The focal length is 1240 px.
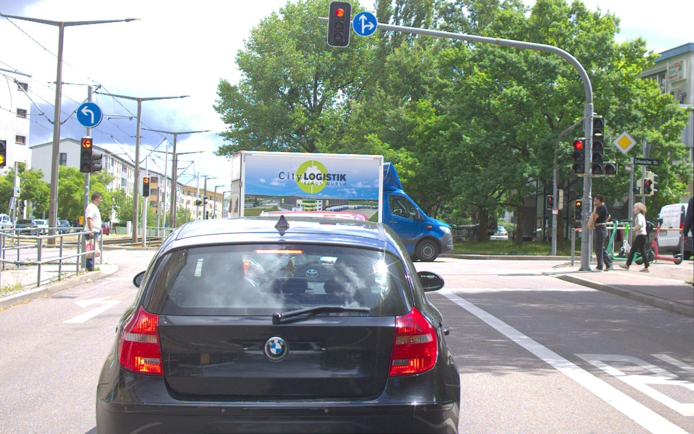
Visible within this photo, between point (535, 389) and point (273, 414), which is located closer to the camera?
point (273, 414)

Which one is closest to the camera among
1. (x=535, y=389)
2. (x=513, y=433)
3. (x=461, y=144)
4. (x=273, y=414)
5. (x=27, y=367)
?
(x=273, y=414)

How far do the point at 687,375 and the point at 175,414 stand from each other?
7279 millimetres

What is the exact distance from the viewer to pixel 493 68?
5876 centimetres

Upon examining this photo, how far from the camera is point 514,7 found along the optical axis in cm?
6911

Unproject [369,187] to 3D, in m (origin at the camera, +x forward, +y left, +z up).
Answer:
(38.18, -0.78, 0.78)

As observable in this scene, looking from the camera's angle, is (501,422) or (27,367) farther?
(27,367)

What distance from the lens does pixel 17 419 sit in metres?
8.60

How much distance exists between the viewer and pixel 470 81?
67687mm

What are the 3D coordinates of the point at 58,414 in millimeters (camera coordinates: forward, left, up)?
(8915, 2063, -1442)

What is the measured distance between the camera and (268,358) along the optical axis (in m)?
5.29

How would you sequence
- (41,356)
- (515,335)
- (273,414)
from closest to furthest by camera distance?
(273,414) < (41,356) < (515,335)

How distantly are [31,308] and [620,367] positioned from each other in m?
9.27

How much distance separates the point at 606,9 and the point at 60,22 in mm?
26441

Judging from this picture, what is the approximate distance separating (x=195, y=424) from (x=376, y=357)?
822mm

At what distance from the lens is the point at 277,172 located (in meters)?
37.6

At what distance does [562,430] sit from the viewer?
8.45 meters

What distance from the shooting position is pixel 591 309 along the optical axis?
18997 millimetres

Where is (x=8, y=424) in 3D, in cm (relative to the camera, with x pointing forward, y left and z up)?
(850, 231, -144)

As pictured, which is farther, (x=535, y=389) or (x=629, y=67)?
(x=629, y=67)

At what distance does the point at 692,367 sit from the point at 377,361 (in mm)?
7552

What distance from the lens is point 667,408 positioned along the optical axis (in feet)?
31.1

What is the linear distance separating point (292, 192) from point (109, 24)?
19040 mm
